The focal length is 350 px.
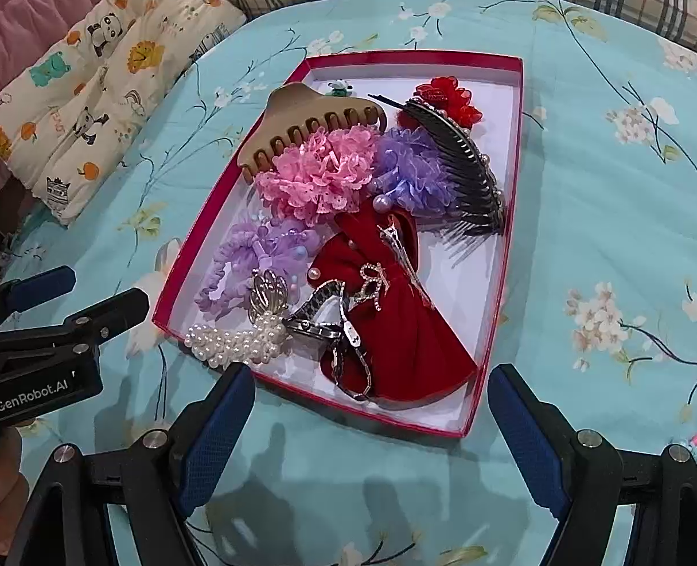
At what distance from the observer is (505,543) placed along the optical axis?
0.411 feet

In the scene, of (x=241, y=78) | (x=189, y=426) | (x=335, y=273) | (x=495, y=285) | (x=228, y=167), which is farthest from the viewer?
(x=241, y=78)

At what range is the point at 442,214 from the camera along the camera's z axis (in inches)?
7.95

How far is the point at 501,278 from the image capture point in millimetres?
163

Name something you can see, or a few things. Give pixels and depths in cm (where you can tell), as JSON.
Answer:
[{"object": "white pearl bracelet", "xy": [233, 338]}, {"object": "shallow rectangular cardboard tray", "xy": [499, 246]}, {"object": "crimson velvet bow", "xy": [402, 338], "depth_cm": 17.2}]

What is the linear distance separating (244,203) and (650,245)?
30.3 cm

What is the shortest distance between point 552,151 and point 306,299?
0.673 ft

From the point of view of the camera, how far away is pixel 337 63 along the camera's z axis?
0.298 meters

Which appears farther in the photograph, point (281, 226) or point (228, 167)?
point (228, 167)

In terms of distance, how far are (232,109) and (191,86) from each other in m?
0.119

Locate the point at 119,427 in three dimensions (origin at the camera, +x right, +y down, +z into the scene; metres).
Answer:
(-0.169, 0.106, 0.202)

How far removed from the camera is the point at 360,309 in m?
0.192

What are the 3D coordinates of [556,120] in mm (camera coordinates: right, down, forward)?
(163, -127, 221)

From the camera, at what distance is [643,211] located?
0.578ft

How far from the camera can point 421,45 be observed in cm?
28.2

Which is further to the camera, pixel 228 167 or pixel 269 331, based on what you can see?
pixel 228 167

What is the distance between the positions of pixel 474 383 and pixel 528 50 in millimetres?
287

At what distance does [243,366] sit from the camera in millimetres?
114
